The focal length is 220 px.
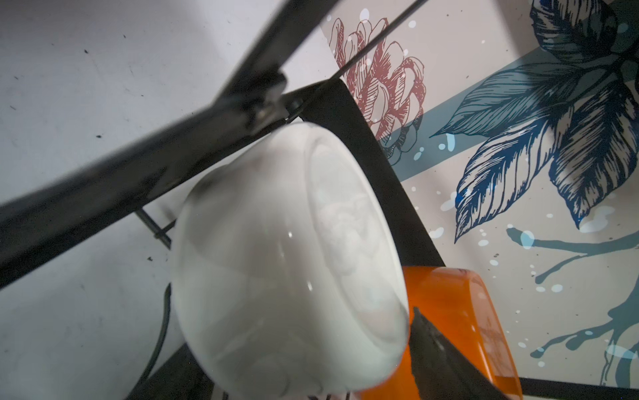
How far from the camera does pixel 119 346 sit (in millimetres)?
92

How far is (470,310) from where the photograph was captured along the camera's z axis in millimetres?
132

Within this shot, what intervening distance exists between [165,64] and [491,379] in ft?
0.85

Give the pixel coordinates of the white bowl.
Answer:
(276, 259)

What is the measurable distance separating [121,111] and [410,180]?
418mm

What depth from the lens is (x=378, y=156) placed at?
0.658 ft

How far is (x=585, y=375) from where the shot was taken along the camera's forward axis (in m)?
0.38

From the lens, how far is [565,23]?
11.37 inches

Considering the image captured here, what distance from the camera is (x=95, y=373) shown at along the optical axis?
0.09 m

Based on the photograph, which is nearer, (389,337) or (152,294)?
(389,337)

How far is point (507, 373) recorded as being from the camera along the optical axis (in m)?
0.14

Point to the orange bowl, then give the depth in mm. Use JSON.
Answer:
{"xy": [459, 312], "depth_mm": 132}

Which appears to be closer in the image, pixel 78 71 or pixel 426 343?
pixel 426 343

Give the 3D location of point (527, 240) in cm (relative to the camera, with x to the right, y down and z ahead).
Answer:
(34.5, 6.7, 37.1)

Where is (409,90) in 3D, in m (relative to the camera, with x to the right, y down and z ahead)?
(0.159, -0.173, 0.392)

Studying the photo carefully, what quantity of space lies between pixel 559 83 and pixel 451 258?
0.29 metres

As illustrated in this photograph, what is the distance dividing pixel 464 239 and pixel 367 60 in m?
0.35

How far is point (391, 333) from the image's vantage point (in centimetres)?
7.9
